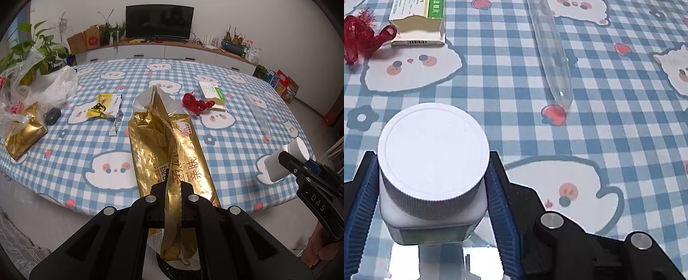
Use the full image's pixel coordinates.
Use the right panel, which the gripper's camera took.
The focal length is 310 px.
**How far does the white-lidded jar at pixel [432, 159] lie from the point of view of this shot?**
9.5 centimeters

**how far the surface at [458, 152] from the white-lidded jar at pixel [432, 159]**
0.9 centimeters

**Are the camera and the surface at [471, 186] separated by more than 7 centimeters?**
yes

